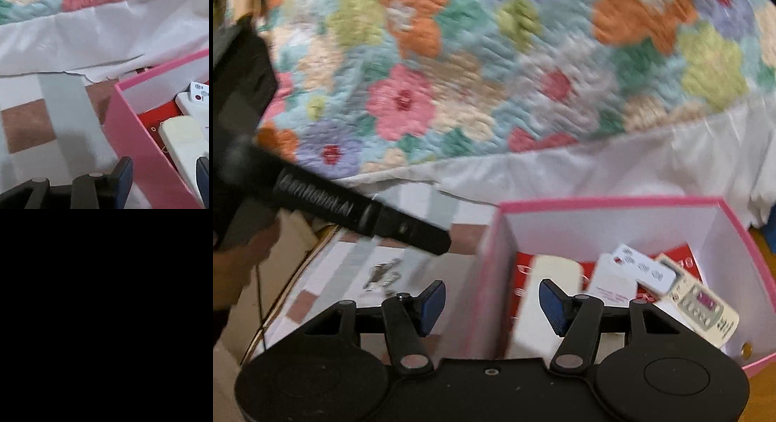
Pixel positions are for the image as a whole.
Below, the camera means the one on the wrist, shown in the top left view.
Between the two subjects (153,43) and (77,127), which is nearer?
(77,127)

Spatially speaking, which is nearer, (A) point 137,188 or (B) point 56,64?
(A) point 137,188

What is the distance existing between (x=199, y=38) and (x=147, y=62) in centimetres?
10.8

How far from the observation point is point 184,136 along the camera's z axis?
30.1 cm

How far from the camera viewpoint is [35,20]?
0.328 meters

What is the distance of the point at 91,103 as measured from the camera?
0.388 m

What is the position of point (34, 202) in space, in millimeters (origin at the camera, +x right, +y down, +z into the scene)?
(-25, 32, 81)

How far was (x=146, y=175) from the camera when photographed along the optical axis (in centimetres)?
28.3

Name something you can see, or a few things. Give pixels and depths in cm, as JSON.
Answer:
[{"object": "pink box", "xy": [144, 159], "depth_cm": 26.6}]

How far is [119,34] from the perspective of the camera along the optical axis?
37.1 cm

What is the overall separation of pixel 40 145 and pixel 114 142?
10.0 centimetres

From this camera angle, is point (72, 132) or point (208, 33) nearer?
point (72, 132)

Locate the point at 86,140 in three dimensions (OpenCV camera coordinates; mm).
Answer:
(-25, 48, 356)

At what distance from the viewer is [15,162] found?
0.328 meters

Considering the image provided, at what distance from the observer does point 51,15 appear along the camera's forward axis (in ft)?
1.081

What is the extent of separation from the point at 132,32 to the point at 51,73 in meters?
0.139

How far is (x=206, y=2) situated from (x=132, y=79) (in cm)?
22.3

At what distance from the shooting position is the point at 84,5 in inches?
12.86
